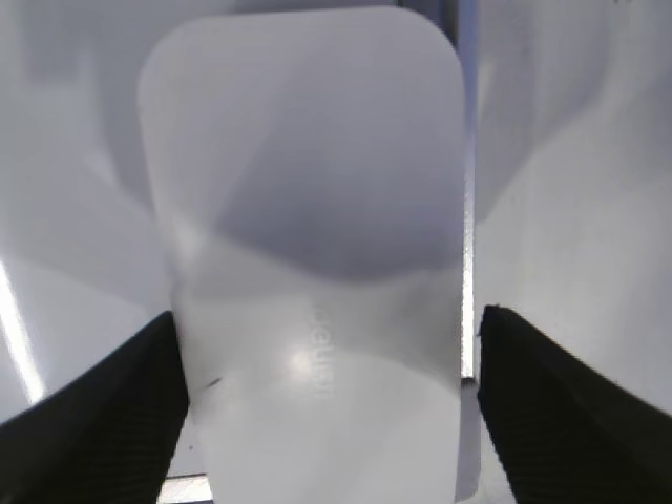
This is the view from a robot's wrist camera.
**Question:** what's the side-to-side gap from the fingers to the white eraser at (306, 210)
(in m)
**Answer:** Should be 0.005m to the left.

